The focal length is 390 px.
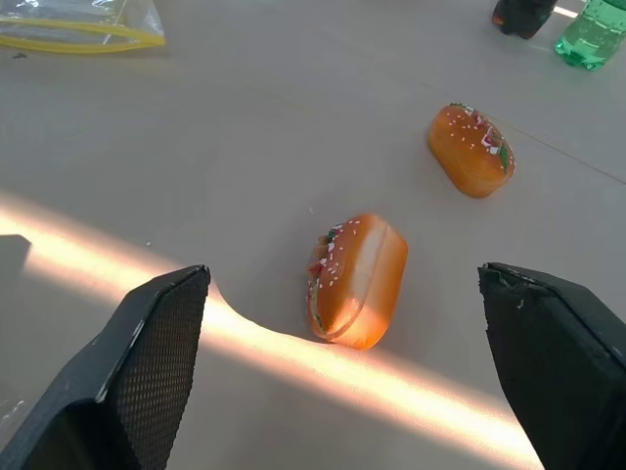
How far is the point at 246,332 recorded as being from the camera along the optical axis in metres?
0.193

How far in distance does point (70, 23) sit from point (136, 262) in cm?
23.7

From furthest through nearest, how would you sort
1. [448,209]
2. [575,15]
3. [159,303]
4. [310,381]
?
[575,15], [448,209], [310,381], [159,303]

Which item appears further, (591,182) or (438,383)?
(591,182)

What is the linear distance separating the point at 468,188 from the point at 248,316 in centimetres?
18.9

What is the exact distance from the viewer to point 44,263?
0.190 metres

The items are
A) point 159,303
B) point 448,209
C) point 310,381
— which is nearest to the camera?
point 159,303

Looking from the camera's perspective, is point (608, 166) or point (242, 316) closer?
point (242, 316)

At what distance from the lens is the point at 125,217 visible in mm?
215

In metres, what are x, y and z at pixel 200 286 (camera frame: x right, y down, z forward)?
(-0.027, 0.012, 0.093)

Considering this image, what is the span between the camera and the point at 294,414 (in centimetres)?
17.4

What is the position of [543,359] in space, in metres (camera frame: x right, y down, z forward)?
(0.044, 0.023, 0.071)

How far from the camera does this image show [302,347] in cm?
19.5

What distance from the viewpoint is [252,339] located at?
19.2cm

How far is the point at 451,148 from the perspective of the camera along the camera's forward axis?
29.1cm

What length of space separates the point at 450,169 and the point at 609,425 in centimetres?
25.4

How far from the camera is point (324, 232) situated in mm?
239

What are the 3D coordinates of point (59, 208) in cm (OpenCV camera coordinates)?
(-13.9, -1.5, 21.0)

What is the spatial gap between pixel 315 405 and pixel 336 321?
0.132ft

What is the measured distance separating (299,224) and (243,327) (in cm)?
7.5

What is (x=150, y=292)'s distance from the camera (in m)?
0.075

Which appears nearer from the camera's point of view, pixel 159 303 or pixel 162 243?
pixel 159 303

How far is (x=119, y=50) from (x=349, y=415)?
312mm
